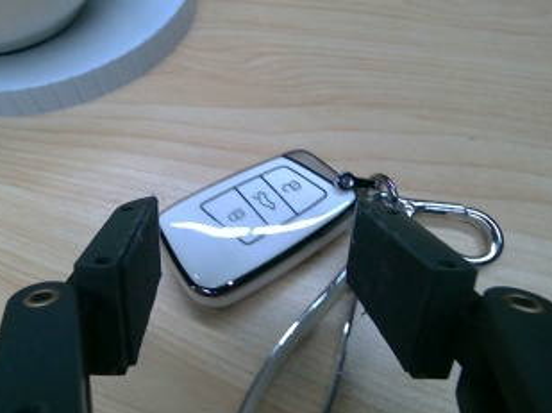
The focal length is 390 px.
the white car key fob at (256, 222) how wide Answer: approximately 3.9 cm
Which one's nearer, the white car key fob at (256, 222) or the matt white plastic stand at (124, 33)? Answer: the white car key fob
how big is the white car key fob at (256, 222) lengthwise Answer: approximately 6.0 cm
